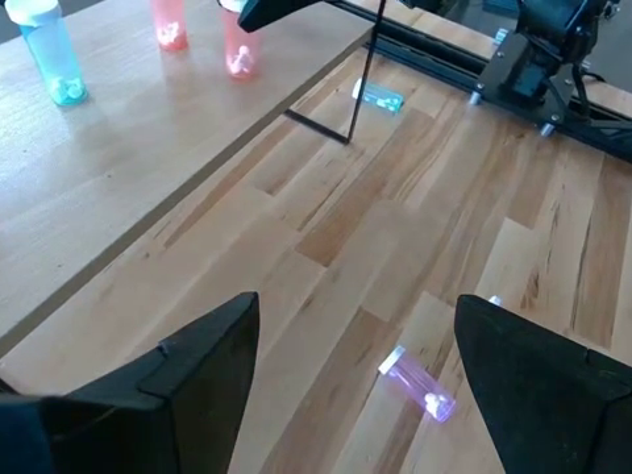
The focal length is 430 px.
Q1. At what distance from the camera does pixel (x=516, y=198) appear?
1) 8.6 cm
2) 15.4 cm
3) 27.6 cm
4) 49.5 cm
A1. 4)

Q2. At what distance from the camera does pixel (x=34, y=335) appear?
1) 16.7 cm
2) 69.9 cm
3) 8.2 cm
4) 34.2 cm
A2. 4)

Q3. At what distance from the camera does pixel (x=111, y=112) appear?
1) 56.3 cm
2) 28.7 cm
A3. 2)

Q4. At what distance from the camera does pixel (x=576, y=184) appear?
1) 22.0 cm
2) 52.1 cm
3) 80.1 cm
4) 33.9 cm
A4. 2)

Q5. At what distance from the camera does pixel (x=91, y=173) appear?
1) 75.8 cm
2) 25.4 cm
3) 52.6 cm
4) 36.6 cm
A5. 2)

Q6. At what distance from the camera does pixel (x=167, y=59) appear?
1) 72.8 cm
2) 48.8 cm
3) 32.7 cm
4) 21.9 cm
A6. 3)

